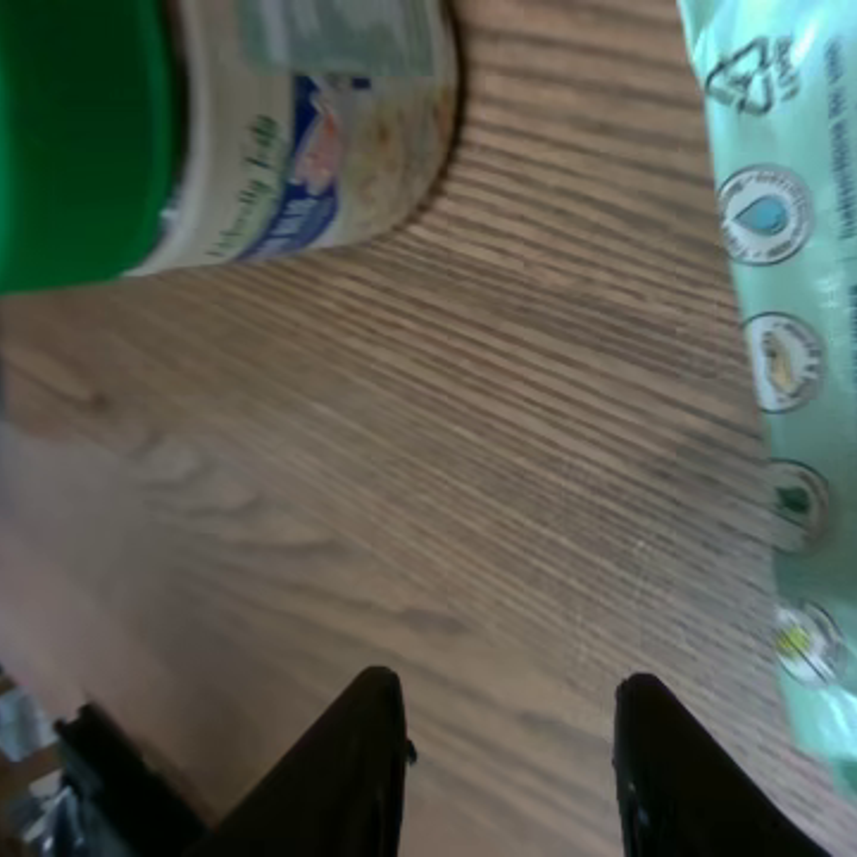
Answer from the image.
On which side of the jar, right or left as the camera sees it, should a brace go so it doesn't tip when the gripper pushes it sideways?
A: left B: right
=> A
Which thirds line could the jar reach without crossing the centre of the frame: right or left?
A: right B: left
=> B
